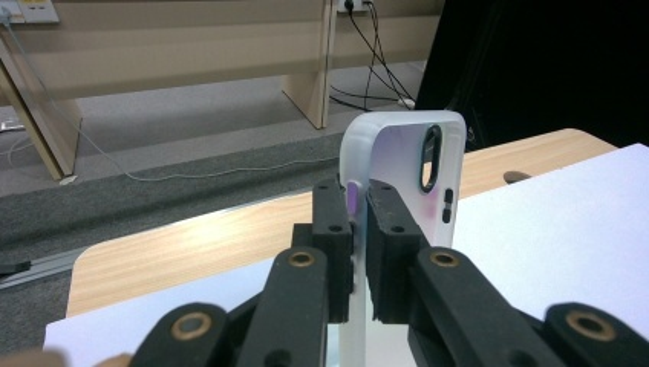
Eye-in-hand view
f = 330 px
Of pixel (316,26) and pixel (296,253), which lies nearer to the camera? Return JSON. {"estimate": "pixel (296,253)"}
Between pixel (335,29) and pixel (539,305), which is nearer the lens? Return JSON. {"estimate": "pixel (539,305)"}
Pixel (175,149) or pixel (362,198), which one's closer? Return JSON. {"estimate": "pixel (362,198)"}
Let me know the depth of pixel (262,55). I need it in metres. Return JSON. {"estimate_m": 1.41}
